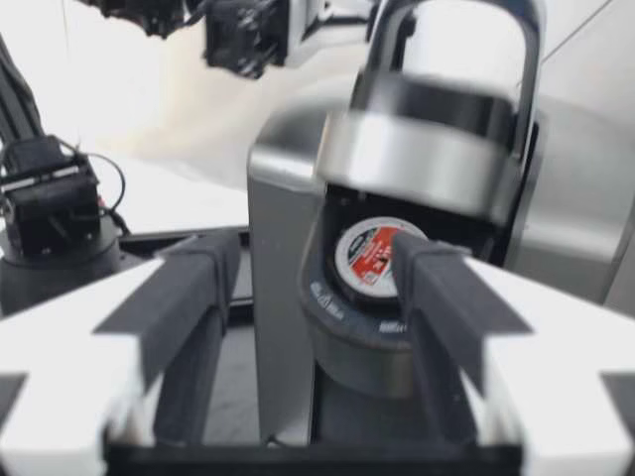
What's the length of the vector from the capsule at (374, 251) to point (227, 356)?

39 cm

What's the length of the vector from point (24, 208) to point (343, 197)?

38 cm

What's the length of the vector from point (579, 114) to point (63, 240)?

49 cm

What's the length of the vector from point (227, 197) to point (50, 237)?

39 cm

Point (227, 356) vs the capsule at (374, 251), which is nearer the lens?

the capsule at (374, 251)

